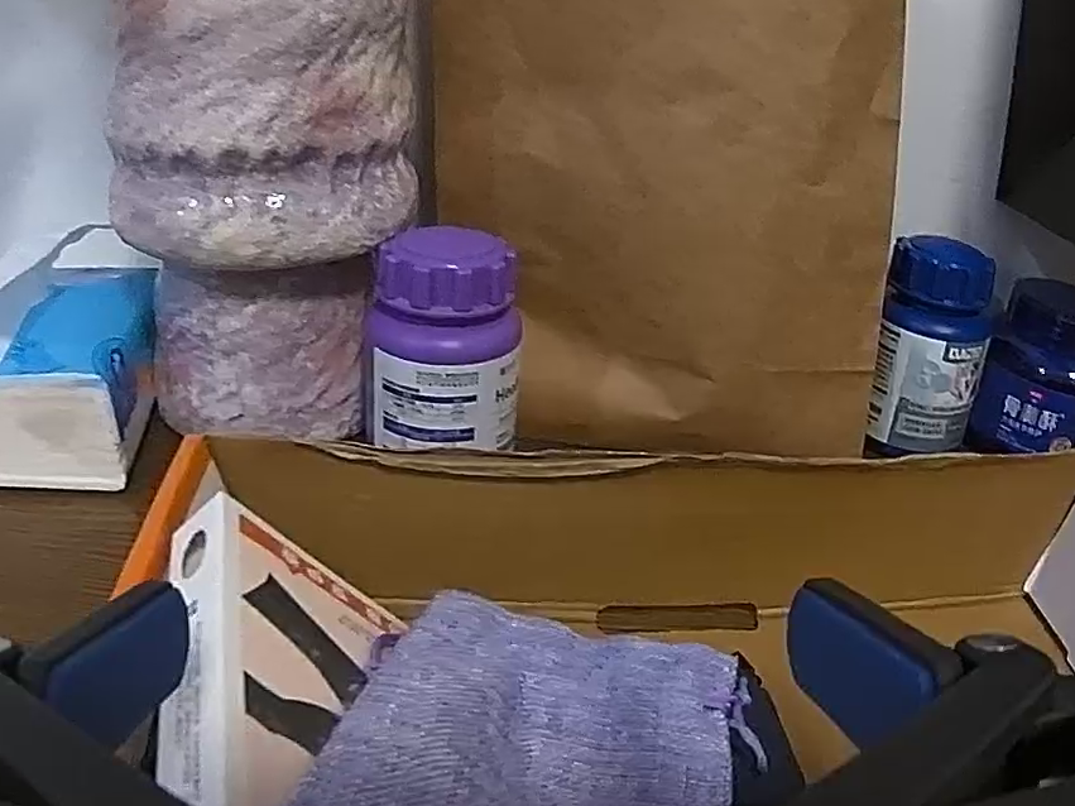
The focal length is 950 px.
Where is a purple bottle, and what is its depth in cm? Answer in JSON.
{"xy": [447, 348], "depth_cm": 35.5}
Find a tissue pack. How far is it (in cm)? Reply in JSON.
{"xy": [30, 373], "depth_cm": 34.4}
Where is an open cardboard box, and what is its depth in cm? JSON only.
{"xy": [649, 524], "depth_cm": 30.3}
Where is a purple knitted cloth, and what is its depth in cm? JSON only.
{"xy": [523, 739], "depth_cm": 21.3}
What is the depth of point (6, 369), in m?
0.345
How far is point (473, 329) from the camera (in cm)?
35.9
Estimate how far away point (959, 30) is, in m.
0.404
